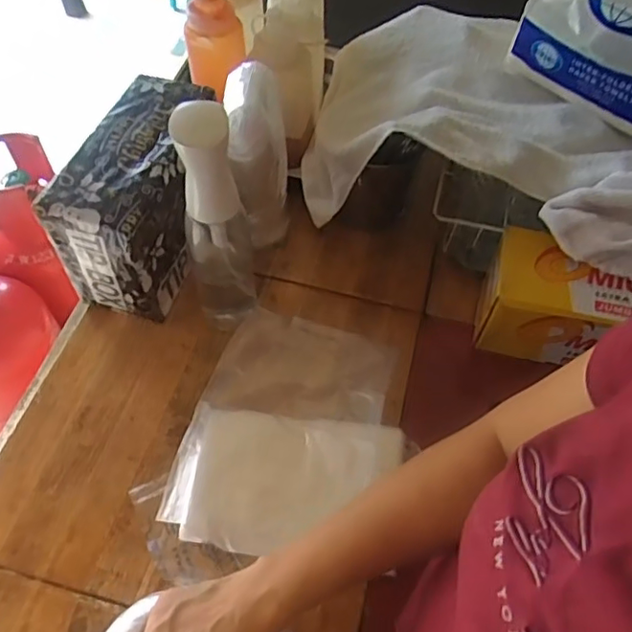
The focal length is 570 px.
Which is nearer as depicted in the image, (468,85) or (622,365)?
(622,365)

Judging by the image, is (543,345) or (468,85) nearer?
(543,345)

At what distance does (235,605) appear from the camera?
39.7 centimetres

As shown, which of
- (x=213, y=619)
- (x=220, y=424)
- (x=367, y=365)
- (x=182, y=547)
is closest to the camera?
(x=213, y=619)

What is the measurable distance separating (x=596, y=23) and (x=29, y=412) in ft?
2.475

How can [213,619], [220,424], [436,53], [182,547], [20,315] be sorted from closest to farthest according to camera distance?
1. [213,619]
2. [182,547]
3. [220,424]
4. [436,53]
5. [20,315]

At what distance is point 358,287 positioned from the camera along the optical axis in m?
0.746

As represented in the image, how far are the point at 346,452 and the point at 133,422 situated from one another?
238 mm

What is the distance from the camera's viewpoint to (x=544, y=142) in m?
0.669

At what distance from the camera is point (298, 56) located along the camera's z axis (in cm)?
75.9

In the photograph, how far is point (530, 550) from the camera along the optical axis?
268 mm

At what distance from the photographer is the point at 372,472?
22.74 inches

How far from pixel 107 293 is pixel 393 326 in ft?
1.132

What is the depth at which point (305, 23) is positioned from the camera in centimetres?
78.4

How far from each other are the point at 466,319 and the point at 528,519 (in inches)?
18.50

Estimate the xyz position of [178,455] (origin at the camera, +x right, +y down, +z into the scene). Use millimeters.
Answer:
(-143, 145, 595)

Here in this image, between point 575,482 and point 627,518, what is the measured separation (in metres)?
0.033

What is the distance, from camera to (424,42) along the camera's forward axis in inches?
30.49

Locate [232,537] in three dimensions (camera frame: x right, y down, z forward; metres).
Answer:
(-0.080, 0.212, 0.548)

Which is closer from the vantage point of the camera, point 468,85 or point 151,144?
point 151,144

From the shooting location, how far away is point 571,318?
1.998 feet

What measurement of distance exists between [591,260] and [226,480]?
449mm

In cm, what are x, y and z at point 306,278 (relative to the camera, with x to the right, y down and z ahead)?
(-1.2, -4.9, 74.5)
